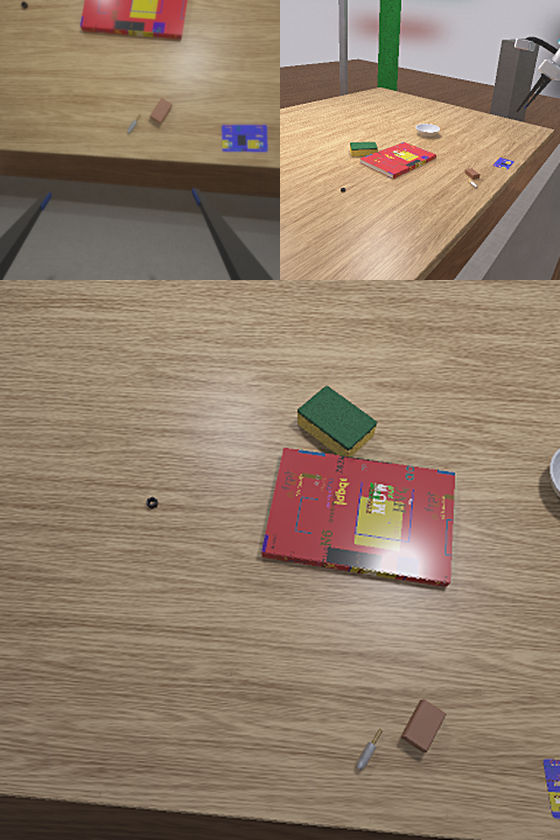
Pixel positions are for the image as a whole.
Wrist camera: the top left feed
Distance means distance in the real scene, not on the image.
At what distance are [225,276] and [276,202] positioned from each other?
70.8 centimetres

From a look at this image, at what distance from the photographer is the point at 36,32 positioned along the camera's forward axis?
1.500ft

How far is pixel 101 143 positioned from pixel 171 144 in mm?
151

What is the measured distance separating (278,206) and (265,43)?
0.656 metres

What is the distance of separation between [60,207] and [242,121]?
534 mm

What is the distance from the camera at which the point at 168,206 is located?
0.667m

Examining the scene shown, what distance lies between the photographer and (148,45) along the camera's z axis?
426mm

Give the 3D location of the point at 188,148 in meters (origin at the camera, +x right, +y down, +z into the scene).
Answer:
(0.100, 0.017, 0.401)

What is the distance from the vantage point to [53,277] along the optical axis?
10.41 inches

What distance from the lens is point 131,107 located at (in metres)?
0.420

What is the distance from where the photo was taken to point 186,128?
405 millimetres

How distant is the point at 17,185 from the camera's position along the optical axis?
858mm

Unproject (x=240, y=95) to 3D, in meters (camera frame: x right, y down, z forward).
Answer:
(0.205, -0.091, 0.398)

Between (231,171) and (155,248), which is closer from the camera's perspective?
(155,248)

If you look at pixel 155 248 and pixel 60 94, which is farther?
pixel 60 94

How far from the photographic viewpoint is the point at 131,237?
15.86 inches

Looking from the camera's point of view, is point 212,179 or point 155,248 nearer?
point 155,248
